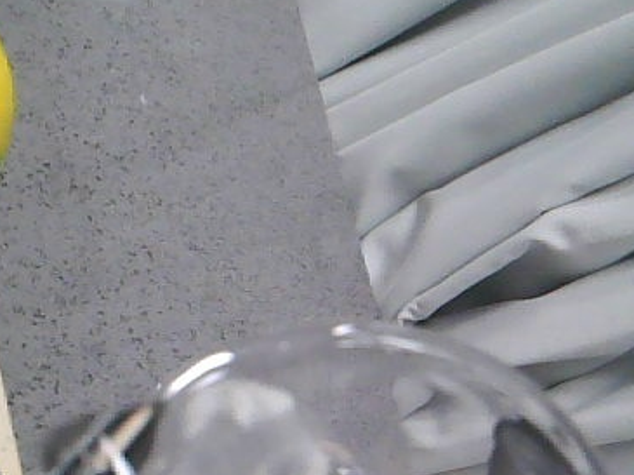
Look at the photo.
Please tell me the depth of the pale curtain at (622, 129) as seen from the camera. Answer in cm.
The camera is 48.6 centimeters from the pale curtain at (622, 129).
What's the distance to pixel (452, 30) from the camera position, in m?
0.582 meters from the camera.
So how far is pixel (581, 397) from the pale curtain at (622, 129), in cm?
Roughly 16.3 centimeters.
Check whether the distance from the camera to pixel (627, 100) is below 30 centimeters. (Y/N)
N.
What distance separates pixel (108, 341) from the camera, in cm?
Its depth is about 36.8 centimeters.
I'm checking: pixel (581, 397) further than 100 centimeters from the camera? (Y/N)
N.
